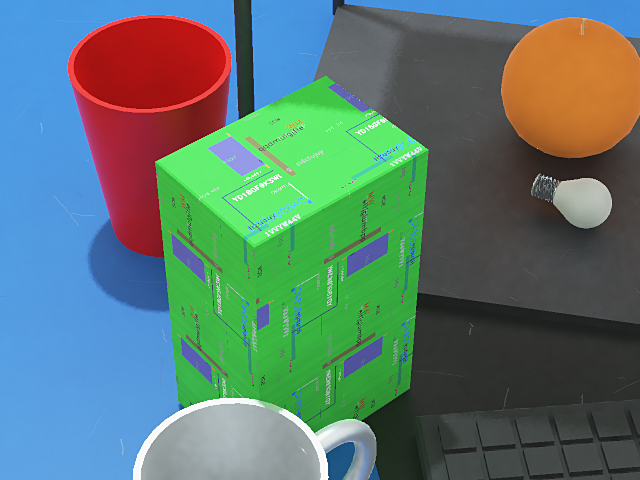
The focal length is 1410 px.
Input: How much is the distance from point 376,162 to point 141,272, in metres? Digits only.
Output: 0.224
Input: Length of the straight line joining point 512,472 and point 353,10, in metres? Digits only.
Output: 0.400
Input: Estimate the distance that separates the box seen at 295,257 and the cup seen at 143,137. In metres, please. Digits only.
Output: 0.163
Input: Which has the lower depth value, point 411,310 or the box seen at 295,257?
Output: box seen at 295,257
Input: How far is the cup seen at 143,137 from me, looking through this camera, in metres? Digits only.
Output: 0.718
